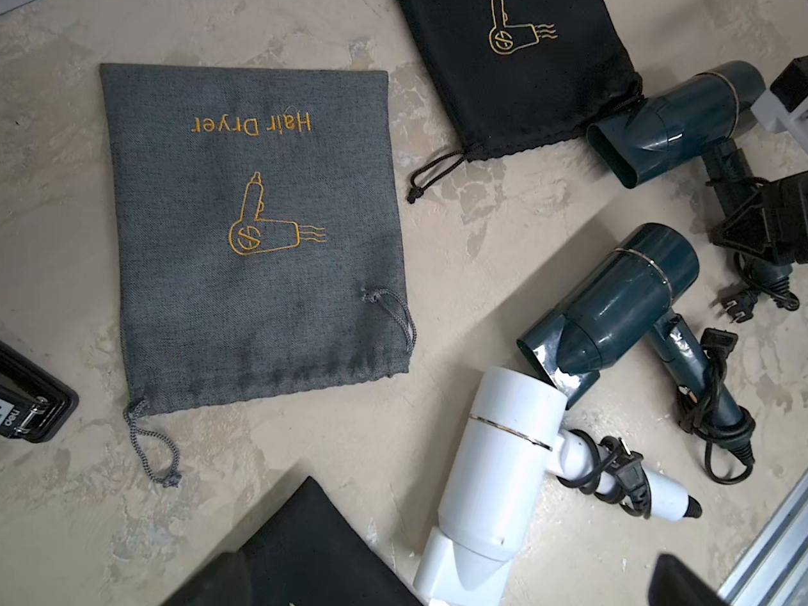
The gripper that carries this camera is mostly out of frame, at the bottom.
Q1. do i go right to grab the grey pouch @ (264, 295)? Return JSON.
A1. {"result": false}

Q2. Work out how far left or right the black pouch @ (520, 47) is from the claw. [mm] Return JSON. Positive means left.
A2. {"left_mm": -66}

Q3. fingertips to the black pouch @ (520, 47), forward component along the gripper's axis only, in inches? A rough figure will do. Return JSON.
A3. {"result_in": 16}

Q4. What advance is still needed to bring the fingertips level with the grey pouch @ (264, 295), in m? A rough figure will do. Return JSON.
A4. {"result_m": 0.24}

